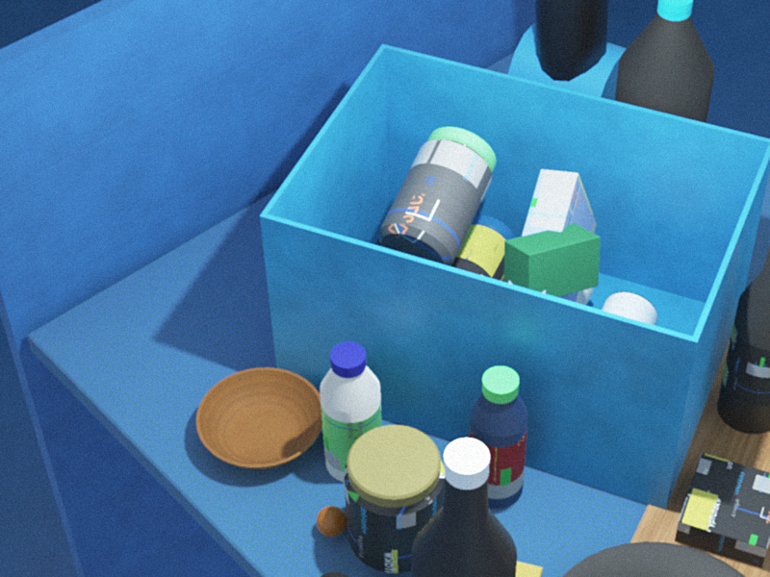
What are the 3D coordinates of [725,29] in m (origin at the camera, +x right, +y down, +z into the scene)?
(0.700, -0.534, 3.125)

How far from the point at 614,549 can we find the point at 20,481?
4.305 ft

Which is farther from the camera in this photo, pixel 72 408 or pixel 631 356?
pixel 72 408

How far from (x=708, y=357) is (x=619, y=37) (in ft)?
6.227

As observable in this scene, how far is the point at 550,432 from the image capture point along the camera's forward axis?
4.358 feet

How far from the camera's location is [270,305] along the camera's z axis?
1.368m

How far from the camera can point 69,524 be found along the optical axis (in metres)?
1.734

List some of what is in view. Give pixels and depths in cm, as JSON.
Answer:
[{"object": "block", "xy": [553, 261], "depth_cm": 131.0}, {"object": "bottle", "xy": [347, 404], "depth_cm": 129.2}]

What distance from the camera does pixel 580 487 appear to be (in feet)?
4.458

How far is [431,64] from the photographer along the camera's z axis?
1.441m

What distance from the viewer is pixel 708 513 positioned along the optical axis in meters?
1.297

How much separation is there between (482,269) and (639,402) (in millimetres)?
263

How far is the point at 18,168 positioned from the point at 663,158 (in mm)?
592

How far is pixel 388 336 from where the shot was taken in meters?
1.329

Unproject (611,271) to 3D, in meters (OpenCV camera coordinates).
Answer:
(0.228, -0.017, 1.529)

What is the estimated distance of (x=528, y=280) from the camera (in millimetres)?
1303

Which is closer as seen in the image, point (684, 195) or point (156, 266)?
point (684, 195)

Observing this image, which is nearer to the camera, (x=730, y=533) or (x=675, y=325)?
(x=730, y=533)
